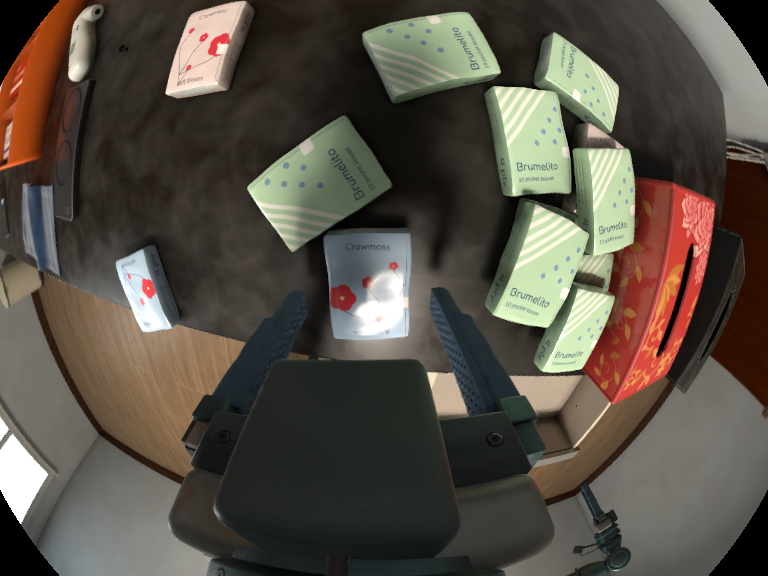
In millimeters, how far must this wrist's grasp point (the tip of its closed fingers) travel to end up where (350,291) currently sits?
16

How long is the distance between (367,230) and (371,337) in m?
0.078

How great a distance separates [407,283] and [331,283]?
0.052 m

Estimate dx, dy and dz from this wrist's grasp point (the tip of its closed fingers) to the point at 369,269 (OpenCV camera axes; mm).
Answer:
(1, -20, 4)

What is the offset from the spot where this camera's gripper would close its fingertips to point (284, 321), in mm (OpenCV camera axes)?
(-40, 9, -42)

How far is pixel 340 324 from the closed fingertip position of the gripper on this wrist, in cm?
3.4

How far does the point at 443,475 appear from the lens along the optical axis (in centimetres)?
2.7

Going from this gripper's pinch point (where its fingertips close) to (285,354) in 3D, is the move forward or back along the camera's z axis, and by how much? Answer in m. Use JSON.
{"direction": "back", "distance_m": 0.047}

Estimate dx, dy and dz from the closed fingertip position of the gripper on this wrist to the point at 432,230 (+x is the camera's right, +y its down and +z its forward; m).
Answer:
(0.046, -0.050, 0.016)

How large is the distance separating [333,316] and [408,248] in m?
0.072

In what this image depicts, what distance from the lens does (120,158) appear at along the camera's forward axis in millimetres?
139

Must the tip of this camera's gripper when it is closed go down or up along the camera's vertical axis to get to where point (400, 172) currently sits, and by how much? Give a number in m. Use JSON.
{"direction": "up", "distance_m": 0.088}

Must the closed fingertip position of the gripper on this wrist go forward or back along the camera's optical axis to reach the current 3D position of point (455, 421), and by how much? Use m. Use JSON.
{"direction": "back", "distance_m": 0.110}

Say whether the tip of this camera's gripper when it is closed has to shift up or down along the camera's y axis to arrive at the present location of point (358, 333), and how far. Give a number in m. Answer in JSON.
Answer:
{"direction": "down", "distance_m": 0.025}

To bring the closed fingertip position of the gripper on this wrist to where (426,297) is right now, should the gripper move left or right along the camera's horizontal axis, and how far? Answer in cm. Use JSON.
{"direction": "right", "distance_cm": 4.4}

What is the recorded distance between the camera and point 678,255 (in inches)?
4.58

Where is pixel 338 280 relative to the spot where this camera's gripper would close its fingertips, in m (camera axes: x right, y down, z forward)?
(-0.020, -0.013, 0.006)

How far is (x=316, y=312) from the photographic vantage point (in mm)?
207

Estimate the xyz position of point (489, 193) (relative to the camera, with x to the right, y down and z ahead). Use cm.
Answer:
(7.8, -7.0, 17.4)

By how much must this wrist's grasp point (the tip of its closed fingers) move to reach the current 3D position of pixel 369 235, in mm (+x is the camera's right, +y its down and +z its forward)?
(1, -42, -4)
